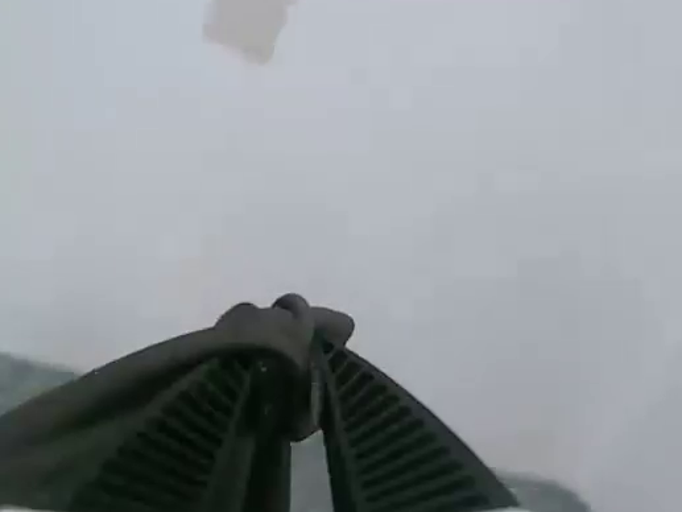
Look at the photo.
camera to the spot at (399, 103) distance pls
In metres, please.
0.506 m
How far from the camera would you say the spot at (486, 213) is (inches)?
22.2 in
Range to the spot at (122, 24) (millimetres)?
454 mm
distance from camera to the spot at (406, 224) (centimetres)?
56.1 cm
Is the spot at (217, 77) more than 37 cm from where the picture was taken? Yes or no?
yes
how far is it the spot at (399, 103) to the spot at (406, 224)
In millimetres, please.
116 mm
